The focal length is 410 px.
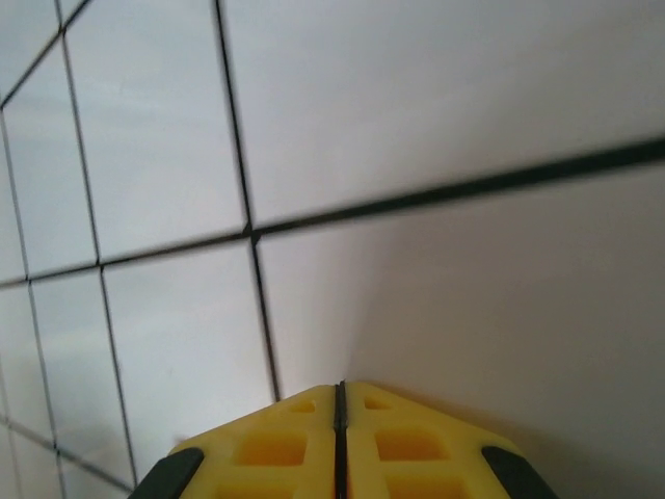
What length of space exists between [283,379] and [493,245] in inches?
2.61

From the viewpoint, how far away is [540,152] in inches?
2.61

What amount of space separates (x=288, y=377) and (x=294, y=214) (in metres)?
0.04

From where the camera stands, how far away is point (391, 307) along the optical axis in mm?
87

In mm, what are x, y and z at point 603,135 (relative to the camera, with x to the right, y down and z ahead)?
(41, -18, 61)

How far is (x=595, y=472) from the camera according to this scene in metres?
0.07

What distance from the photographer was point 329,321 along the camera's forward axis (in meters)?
0.10

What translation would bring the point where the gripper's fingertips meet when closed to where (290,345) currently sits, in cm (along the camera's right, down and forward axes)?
(-1.3, -1.1, 1.4)

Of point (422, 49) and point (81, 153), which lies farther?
point (81, 153)

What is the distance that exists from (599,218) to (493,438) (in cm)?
3.8

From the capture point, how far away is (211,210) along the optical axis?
0.12 m

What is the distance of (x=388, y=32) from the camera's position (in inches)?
3.17

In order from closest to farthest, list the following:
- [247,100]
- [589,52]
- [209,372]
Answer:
1. [589,52]
2. [247,100]
3. [209,372]

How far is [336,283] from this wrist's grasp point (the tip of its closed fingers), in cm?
2.8

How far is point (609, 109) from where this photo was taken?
0.197 ft

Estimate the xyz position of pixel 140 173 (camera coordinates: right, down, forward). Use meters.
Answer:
(-0.068, -0.029, 0.144)

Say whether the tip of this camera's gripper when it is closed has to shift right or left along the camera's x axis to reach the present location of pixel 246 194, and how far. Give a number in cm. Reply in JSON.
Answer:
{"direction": "left", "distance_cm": 2.5}

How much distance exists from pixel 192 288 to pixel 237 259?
0.03m

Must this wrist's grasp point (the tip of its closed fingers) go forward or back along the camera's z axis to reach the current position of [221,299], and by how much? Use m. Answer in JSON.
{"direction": "forward", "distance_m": 0.030}

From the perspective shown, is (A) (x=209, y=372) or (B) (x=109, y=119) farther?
(B) (x=109, y=119)

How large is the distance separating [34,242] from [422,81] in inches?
9.11

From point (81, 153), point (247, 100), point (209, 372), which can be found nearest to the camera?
point (247, 100)

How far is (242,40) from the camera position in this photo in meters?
0.11

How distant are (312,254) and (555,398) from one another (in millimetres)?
58

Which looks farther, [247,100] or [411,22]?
[247,100]

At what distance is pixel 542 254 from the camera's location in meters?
0.07

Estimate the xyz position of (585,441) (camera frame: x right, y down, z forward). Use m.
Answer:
(0.042, 0.031, 0.067)
